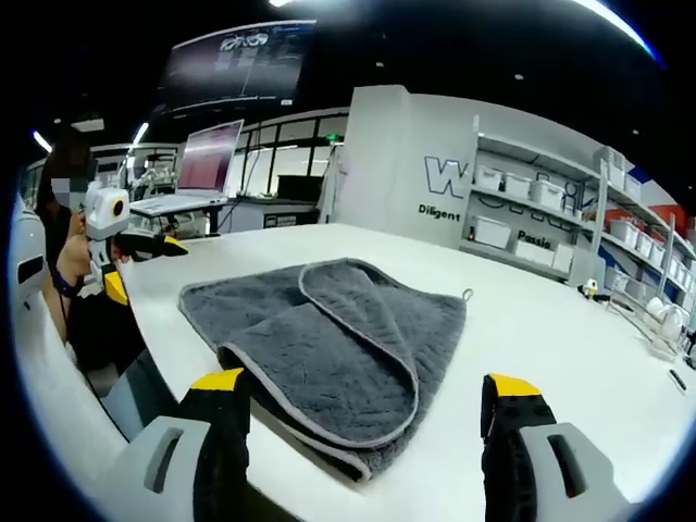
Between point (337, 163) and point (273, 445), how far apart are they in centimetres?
294.0

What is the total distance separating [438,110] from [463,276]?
9.125 ft

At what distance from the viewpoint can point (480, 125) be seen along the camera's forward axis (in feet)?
7.127

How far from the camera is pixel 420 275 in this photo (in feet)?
1.906

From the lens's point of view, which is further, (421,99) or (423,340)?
(421,99)

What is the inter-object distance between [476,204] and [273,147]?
4.140 meters

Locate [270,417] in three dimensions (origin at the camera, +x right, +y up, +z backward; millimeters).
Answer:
(-73, -116, -147)

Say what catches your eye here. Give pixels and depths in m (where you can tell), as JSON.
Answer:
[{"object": "monitor", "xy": [212, 158], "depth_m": 0.539}, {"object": "wire rack", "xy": [667, 315]}, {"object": "towel", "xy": [315, 337], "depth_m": 0.229}]

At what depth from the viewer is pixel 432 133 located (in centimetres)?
245.3

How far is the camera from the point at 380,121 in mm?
2555

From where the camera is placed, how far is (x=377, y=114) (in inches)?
99.96

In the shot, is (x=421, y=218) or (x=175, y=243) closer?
(x=175, y=243)

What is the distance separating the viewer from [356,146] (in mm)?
2740

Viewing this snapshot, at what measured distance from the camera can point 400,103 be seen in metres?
2.399

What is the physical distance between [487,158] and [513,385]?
9.609ft

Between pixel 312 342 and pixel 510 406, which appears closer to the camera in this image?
pixel 510 406

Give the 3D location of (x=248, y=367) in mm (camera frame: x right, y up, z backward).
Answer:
(-86, -72, -149)

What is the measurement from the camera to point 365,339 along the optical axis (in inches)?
9.21
